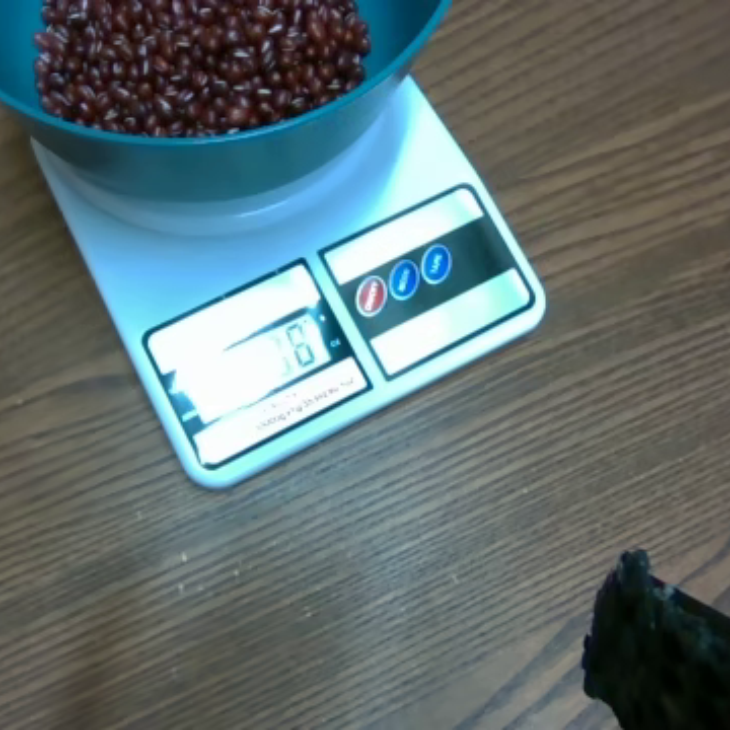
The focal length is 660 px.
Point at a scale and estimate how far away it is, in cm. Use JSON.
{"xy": [311, 295], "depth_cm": 24.7}
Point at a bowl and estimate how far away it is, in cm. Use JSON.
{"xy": [211, 169], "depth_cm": 18.8}
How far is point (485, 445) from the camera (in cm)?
25.2
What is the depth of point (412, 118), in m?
0.266
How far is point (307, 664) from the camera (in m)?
0.229
